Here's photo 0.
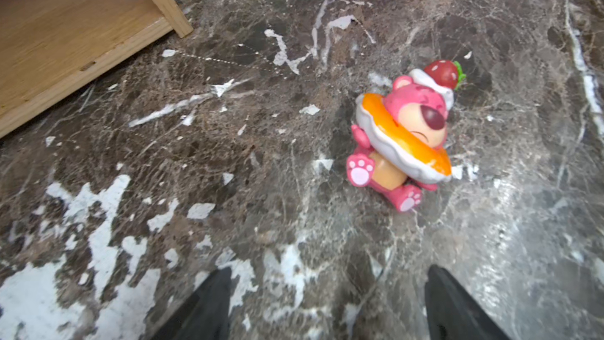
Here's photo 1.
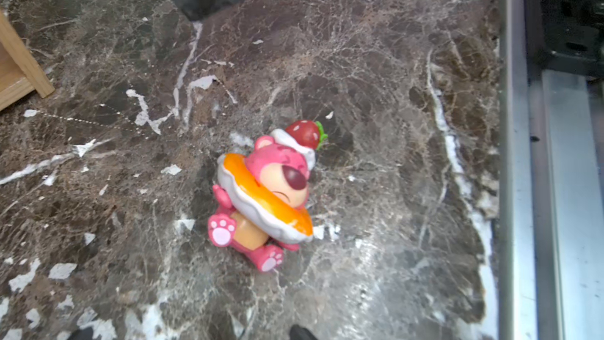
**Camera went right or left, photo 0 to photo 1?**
right

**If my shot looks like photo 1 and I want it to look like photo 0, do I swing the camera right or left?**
left

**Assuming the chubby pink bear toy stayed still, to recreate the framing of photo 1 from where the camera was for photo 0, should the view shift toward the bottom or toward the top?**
toward the top

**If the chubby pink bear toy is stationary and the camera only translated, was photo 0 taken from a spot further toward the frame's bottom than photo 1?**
yes

